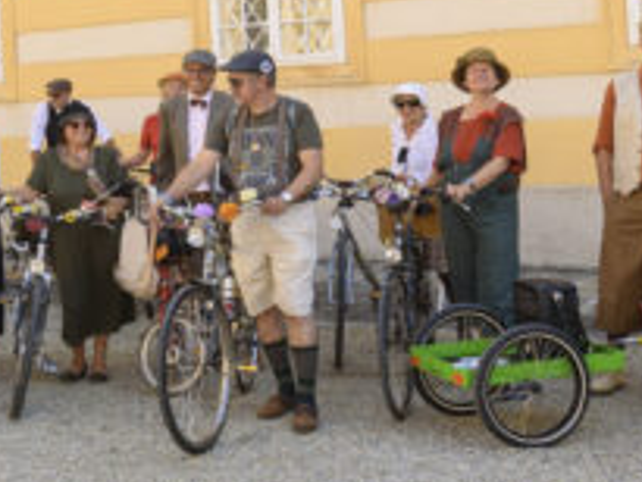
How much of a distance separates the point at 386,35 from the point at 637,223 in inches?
192

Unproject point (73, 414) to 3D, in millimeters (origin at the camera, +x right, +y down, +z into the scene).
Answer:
(-1229, 863, 6974)

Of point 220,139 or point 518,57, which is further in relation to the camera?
point 518,57

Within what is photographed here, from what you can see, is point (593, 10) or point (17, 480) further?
point (593, 10)

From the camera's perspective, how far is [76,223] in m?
7.93

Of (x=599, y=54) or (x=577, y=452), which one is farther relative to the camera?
(x=599, y=54)

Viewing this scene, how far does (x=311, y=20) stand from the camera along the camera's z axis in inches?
470

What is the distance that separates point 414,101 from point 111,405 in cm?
321

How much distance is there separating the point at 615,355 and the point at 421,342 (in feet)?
2.76

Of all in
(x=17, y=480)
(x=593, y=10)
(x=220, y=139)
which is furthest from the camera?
(x=593, y=10)

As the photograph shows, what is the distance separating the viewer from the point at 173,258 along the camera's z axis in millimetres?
7430

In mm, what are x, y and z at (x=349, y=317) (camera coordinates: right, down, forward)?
(178, 532, 10022)

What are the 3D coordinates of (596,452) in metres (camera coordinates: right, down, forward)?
(1.12, 0.87, 6.08)

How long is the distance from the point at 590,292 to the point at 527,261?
2.66ft

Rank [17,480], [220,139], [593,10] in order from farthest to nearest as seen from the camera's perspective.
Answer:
[593,10] > [220,139] > [17,480]

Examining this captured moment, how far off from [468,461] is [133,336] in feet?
13.3

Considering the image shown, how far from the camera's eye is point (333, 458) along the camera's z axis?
5962mm

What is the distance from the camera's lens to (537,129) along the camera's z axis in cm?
1106

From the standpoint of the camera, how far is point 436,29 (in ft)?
37.3

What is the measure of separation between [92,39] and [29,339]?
641 cm

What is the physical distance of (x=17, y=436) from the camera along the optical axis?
21.1 ft

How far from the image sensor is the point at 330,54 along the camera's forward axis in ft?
38.9

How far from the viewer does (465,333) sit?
668cm
